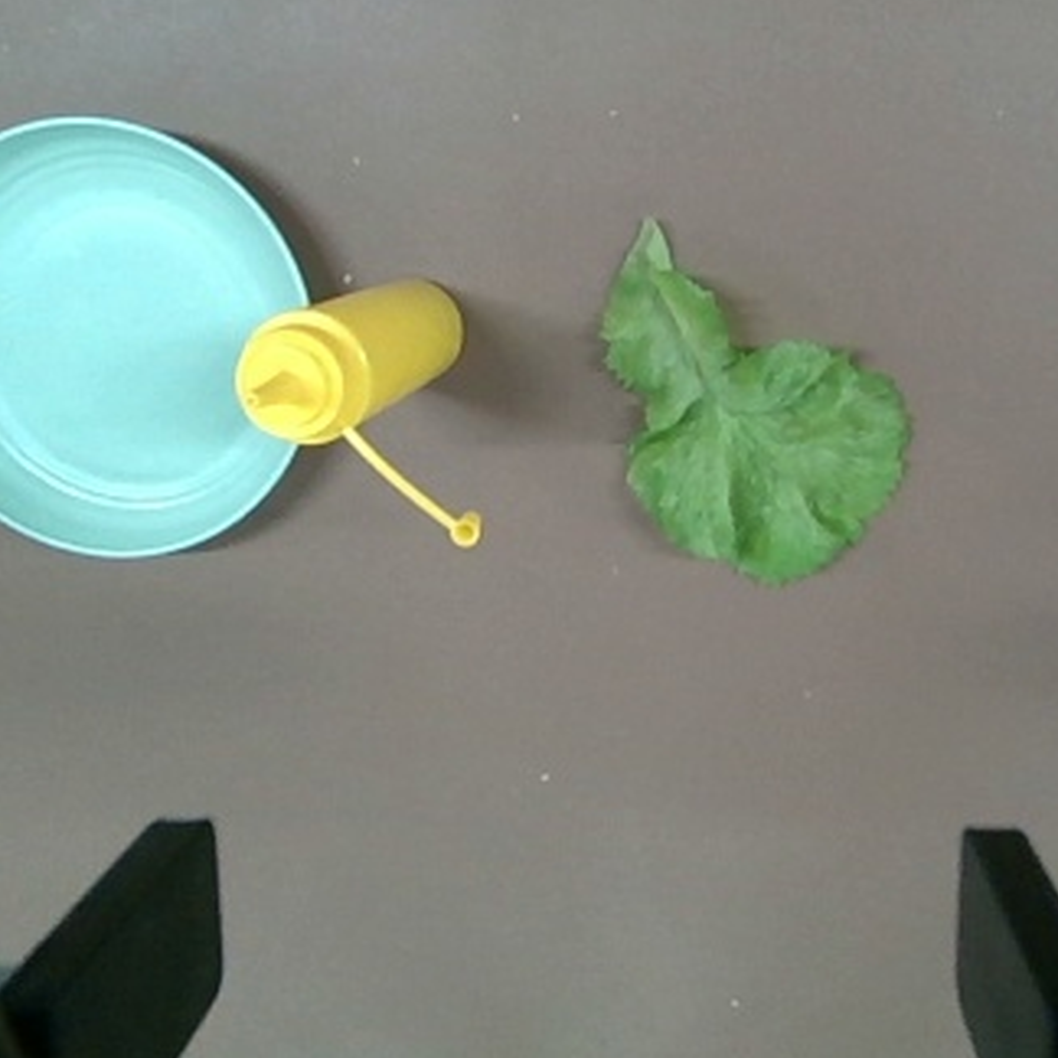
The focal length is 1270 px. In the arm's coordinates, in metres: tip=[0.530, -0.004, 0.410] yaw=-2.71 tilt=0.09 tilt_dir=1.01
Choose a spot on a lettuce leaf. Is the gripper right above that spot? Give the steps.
Lettuce leaf: pixel (752, 432)
Where the gripper would land: (720, 383)
Offset right in the image ≈ 0.014 m
Offset up in the image ≈ -0.022 m
Image right, in the arm's axes = (cos(yaw), sin(yaw)) = (cos(-2.71), sin(-2.71)) = (-0.908, -0.418)
Image up, in the arm's axes = (-sin(yaw), cos(yaw)) = (0.418, -0.908)
Move = offset right * image right + offset up * image up = 0.014 * (-0.908, -0.418) + (-0.022) * (0.418, -0.908) = (-0.022, 0.014) m
Target = tip + move = (0.530, -0.004) + (-0.022, 0.014) = (0.508, 0.010) m
Distance to move = sqrt((-0.022)^2 + 0.014^2) = 0.026 m
Lined up (within 0.02 m)? 0.026 >= 0.02, so no
